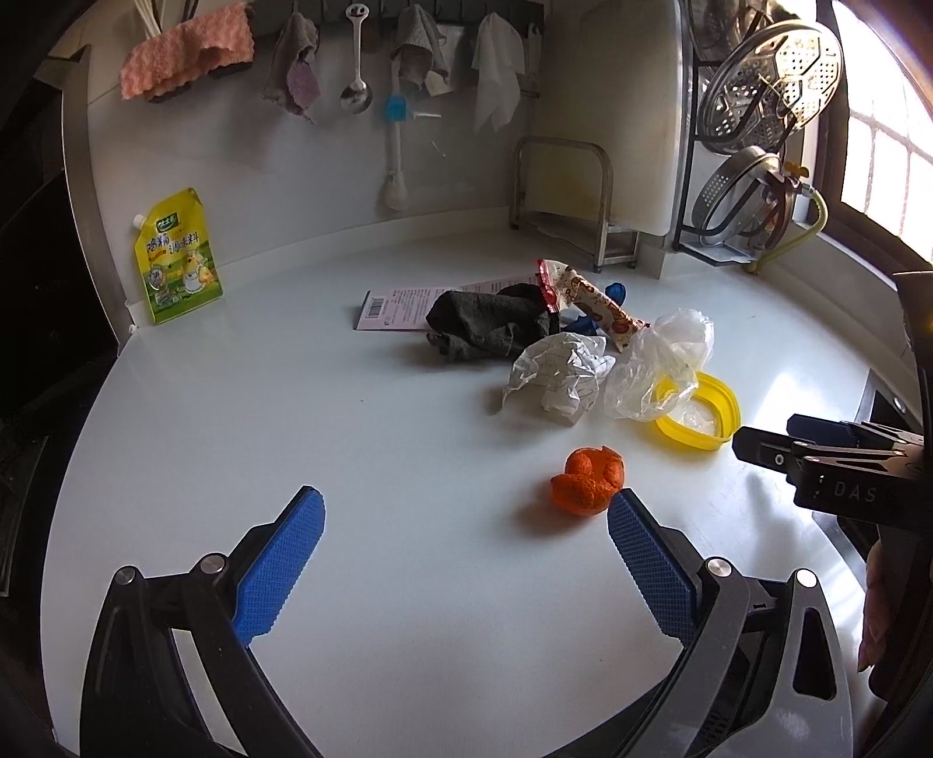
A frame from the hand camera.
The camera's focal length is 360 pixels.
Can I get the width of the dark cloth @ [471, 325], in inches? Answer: 1.9 inches
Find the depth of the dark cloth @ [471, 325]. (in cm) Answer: 26.6 centimetres
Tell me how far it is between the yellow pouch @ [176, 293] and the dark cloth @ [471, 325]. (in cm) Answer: 44.5 centimetres
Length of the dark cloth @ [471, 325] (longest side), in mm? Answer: 101 millimetres
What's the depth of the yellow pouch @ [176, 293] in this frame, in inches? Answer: 14.8 inches
